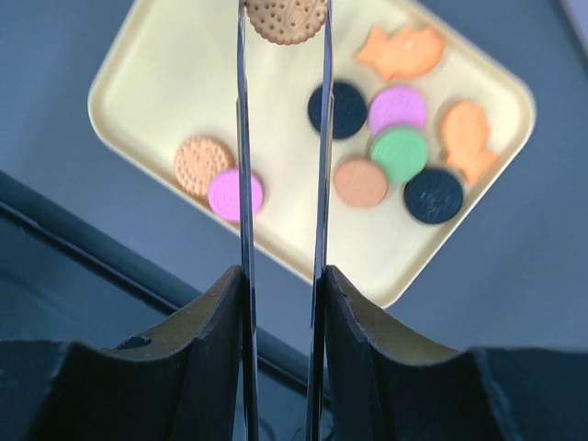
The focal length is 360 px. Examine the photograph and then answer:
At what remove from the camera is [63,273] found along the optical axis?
0.338m

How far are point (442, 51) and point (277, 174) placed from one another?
15.4cm

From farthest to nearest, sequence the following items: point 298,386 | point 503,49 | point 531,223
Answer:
point 298,386 > point 531,223 > point 503,49

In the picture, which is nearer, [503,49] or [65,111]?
[503,49]

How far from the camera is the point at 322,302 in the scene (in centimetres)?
13.5

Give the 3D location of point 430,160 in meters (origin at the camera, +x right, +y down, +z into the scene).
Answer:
(0.110, -0.051, 0.289)

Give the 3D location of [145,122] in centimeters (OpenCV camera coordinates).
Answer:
(-12.5, -8.5, 30.1)

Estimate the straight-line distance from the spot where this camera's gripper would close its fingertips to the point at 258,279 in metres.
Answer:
0.183

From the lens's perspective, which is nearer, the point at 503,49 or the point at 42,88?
the point at 503,49

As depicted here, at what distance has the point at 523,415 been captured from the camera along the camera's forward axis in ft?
0.100

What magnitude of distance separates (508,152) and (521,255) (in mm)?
91

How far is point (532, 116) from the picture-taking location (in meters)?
0.268

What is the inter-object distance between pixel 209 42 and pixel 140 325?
0.262m

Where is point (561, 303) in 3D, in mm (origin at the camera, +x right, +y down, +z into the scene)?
(234, 70, 311)

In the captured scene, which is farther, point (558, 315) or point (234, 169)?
point (558, 315)

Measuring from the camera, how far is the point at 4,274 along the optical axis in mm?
341

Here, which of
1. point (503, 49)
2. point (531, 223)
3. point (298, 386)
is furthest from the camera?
point (298, 386)

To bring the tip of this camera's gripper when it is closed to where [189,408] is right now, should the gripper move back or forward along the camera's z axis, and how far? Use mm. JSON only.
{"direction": "back", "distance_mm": 88}

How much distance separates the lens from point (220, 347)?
0.086m

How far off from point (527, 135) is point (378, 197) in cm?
12.1

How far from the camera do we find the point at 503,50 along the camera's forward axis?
272 millimetres

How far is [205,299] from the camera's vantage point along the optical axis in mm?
102

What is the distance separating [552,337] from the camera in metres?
0.319

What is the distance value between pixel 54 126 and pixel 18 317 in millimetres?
192

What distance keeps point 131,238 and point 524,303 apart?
1.166 ft

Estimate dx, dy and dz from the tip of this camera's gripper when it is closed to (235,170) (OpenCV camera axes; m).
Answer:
(-0.043, -0.063, 0.141)

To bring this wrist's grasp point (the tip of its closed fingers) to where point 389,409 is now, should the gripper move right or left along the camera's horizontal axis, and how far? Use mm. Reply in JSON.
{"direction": "right", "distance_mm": 19}
